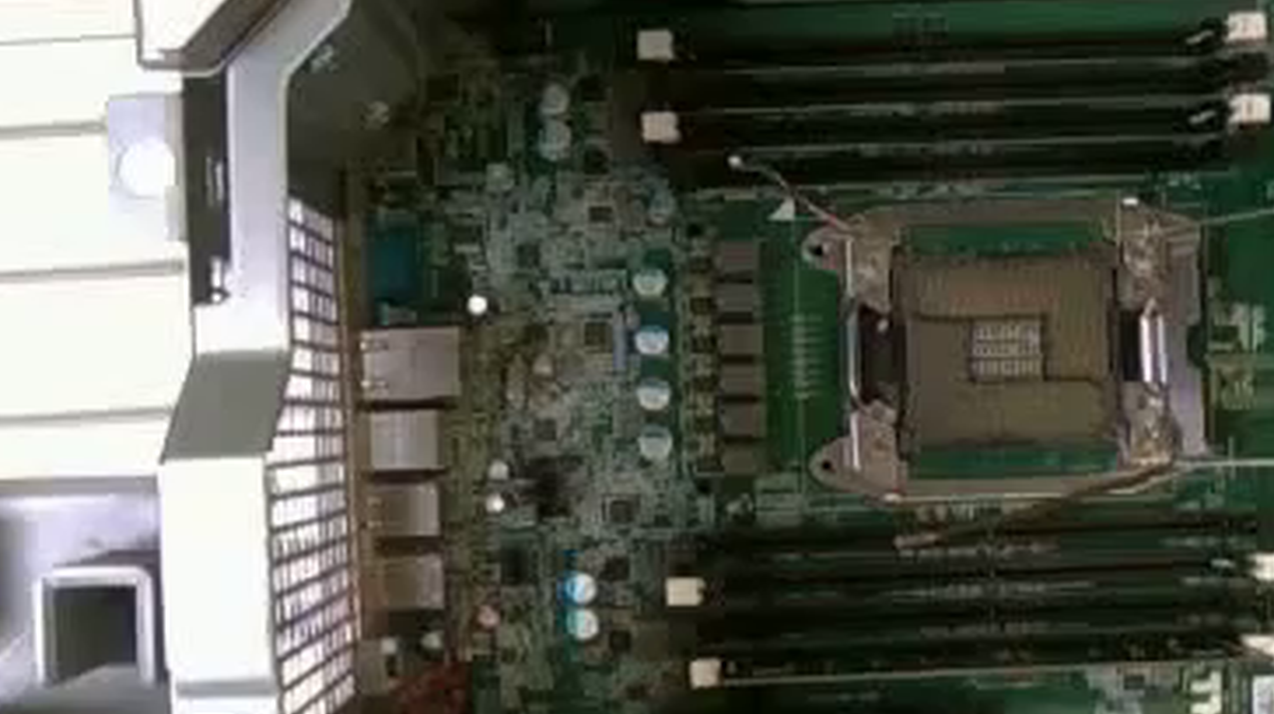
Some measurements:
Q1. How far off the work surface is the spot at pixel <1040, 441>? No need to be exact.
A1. Its height is 18 millimeters.

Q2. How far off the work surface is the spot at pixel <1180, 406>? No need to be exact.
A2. Its height is 21 millimeters.

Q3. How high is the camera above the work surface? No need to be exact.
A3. It's 374 millimeters up.

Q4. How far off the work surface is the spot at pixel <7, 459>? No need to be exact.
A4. It's 0 millimeters up.

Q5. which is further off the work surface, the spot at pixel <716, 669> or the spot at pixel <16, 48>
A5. It's the spot at pixel <716, 669>.

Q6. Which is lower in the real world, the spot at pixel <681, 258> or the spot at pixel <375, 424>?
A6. It's the spot at pixel <681, 258>.

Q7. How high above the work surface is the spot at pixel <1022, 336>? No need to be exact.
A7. Its height is 20 millimeters.

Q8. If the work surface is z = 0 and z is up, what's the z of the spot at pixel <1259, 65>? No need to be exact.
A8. It's 33 millimeters up.

